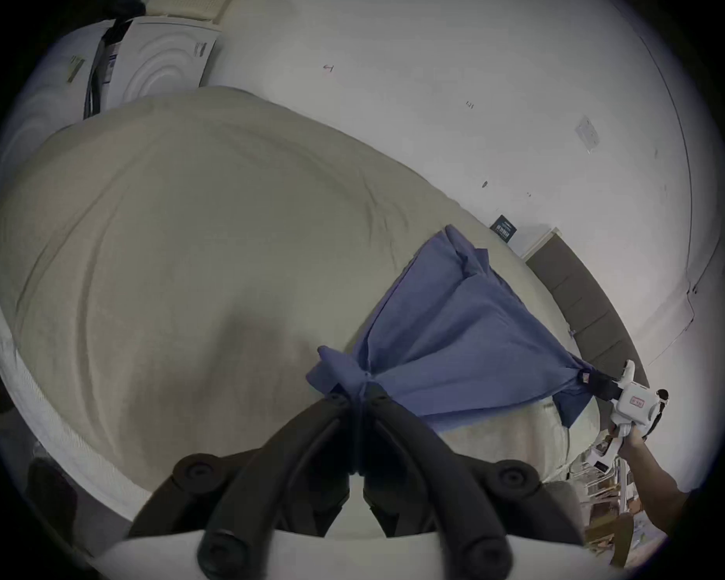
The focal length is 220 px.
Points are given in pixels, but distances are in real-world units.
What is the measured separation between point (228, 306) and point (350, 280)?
12.3 centimetres

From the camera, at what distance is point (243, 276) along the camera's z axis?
6.58 inches

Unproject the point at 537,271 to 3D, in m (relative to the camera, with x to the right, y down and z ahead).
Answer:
(1.076, -0.120, 1.084)

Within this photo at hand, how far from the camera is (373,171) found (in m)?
0.548

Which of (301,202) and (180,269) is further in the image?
(301,202)

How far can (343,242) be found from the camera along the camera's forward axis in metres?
0.262

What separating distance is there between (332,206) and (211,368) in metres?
0.261

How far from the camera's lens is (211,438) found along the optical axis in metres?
0.088

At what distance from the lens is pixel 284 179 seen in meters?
0.287

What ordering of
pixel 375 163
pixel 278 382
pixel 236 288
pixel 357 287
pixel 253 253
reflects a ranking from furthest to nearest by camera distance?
pixel 375 163 → pixel 357 287 → pixel 253 253 → pixel 236 288 → pixel 278 382

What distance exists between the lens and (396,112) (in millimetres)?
800

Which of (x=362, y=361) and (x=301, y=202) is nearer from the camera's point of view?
(x=362, y=361)

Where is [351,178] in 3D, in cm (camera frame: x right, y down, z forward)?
(-2.3, -23.0, 41.6)

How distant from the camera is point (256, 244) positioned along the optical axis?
0.193 metres

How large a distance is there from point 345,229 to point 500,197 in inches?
46.82

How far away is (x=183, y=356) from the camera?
10.7cm

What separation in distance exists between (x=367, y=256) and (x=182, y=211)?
0.218 meters

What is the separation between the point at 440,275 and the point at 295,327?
0.781 feet

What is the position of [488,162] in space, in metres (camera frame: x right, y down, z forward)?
(0.659, -0.664, 0.910)

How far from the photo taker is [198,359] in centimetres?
11.2

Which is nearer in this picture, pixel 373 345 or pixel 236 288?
pixel 236 288

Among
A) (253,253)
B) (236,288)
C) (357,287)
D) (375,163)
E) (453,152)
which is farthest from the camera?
(453,152)

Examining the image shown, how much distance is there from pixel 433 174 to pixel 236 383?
1181mm
